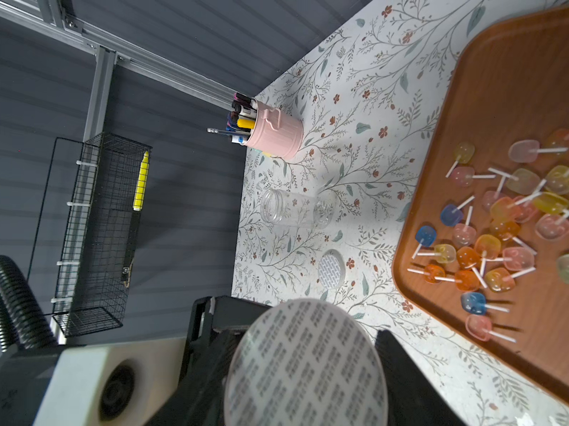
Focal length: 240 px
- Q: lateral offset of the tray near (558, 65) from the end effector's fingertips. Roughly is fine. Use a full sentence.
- Centering the tool tip on the tray calls for a sideways translation of 23 centimetres right.
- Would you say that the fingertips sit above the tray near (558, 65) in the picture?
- No.
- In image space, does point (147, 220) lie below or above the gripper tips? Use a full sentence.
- Point (147, 220) appears above the gripper tips in the image.
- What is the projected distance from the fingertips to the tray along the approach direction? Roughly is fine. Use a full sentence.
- The forward distance from the fingertips along the gripper's axis to the tray is 19 centimetres.
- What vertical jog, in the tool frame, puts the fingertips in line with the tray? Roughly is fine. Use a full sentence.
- The up/down offset of the tray from the tool axis, in the tool frame, is 10 centimetres up.
